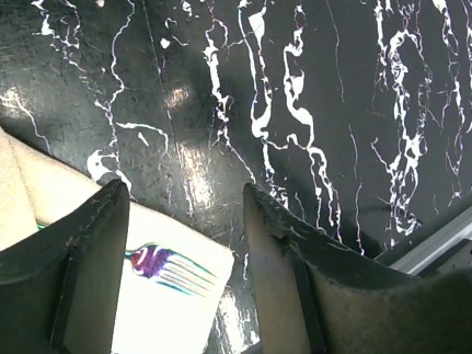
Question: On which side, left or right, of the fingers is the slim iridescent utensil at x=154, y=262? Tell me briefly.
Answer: The slim iridescent utensil at x=154, y=262? left.

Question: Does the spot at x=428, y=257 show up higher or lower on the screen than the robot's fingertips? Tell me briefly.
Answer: In the photo, the spot at x=428, y=257 appears lower than the robot's fingertips.

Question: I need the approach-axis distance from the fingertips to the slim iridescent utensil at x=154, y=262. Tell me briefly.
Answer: 3.5 cm in the pointing direction.

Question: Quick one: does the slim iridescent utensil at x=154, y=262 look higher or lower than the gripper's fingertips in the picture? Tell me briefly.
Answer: The slim iridescent utensil at x=154, y=262 is lower in the picture.

